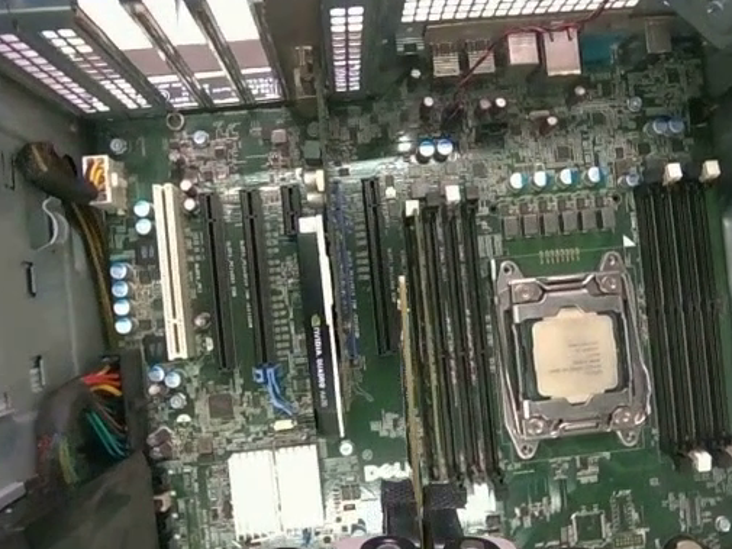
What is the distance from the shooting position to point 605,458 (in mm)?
294

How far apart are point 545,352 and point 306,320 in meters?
0.133

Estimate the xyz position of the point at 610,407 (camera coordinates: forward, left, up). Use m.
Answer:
(0.289, -0.127, -0.069)

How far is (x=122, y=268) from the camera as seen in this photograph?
0.285 meters

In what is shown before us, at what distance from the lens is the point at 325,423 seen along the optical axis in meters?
0.225

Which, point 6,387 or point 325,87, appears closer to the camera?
point 6,387

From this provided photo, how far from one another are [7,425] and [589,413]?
25.9 cm

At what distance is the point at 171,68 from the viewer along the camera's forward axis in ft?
0.807

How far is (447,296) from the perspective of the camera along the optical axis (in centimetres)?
29.5

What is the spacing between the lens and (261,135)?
0.297 m

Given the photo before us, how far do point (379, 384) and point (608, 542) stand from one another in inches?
5.82

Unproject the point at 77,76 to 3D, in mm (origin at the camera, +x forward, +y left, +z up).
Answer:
(242, 119, 82)

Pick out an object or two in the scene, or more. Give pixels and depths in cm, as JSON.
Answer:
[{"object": "square socket", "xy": [570, 357], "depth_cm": 28.9}]

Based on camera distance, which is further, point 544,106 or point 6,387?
point 544,106

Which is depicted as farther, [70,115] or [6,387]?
[70,115]

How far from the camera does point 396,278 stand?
297 millimetres

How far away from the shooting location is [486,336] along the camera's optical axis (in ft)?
0.964

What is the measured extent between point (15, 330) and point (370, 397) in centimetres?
16.0
